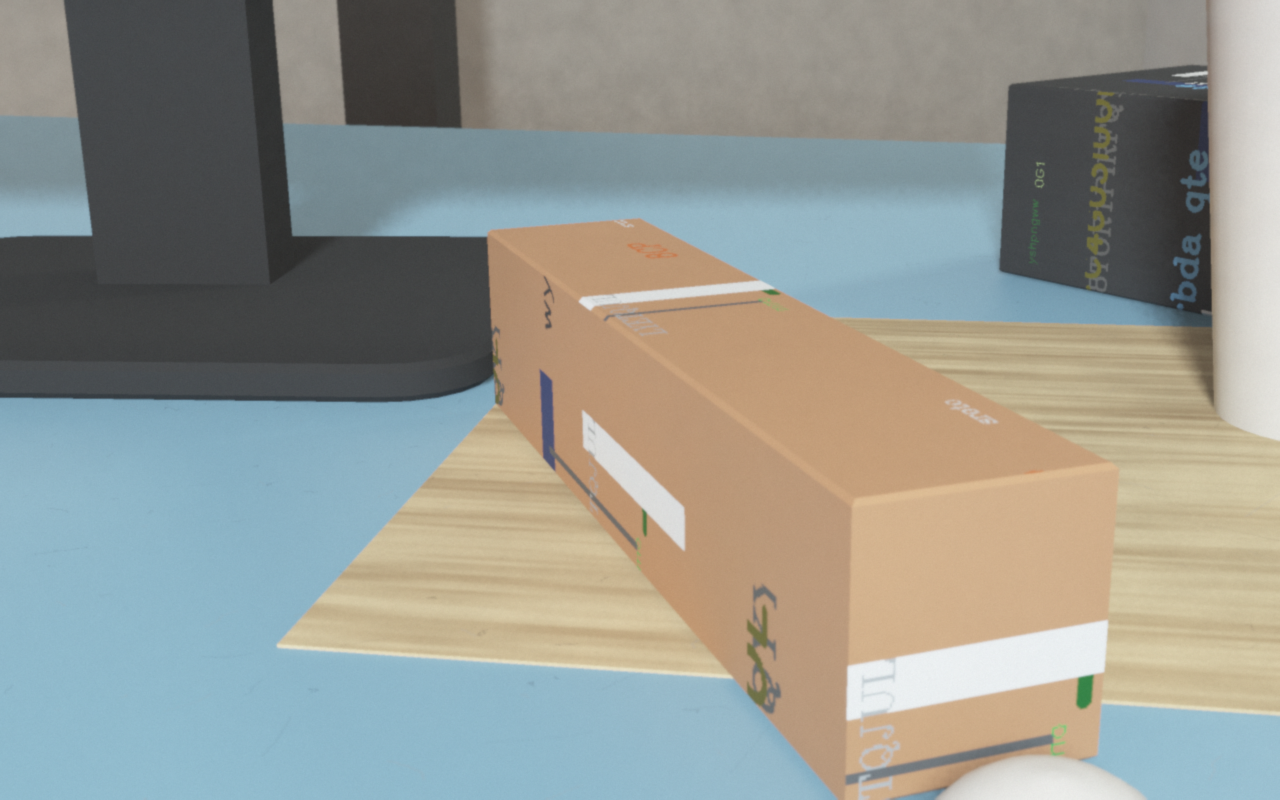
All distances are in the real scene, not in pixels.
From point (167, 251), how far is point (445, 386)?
0.445ft

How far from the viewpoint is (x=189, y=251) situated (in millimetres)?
479

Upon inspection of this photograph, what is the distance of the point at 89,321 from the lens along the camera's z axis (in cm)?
43.8

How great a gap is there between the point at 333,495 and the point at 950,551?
0.165 metres

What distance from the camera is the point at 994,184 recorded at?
69.7 cm

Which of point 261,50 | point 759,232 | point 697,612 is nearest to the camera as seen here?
point 697,612

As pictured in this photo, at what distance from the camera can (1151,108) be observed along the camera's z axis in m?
0.462

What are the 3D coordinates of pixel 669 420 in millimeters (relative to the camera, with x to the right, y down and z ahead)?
(5, 3, 259)

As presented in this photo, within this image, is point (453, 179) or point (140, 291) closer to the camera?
point (140, 291)

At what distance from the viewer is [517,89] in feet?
10.834

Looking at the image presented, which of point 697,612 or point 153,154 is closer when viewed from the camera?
point 697,612

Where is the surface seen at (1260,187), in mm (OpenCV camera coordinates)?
(134, -46, 336)

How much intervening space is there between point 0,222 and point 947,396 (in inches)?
20.54

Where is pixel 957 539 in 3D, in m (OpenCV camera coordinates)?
(0.041, 0.018, 0.201)

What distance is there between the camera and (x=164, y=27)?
46.0 centimetres

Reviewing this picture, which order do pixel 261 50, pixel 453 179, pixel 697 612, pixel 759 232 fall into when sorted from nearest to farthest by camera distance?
pixel 697 612 → pixel 261 50 → pixel 759 232 → pixel 453 179

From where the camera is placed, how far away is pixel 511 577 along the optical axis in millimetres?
285

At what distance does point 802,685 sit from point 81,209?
0.543 metres

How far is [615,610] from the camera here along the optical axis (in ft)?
0.886

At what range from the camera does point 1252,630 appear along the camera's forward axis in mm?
258

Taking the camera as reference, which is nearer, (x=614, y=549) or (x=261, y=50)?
(x=614, y=549)

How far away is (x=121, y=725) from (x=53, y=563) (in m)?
0.072

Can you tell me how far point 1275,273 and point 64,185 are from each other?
0.579 meters
